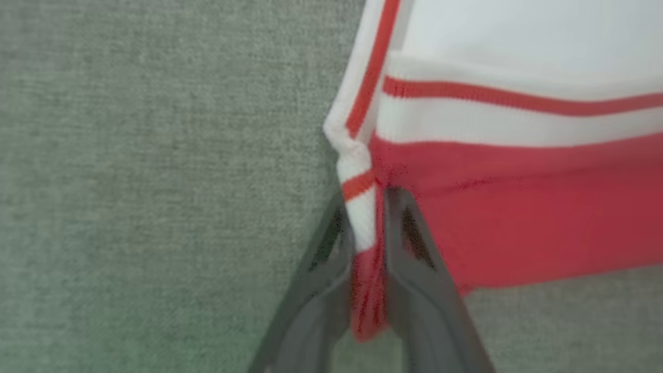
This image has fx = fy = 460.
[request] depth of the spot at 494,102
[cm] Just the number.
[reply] 11.2
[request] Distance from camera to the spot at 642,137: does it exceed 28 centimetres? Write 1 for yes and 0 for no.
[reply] 0
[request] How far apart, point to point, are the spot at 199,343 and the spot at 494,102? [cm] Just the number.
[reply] 9.1
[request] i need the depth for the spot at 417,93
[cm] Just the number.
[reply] 11.1
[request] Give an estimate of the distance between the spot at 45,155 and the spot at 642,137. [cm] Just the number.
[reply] 14.5
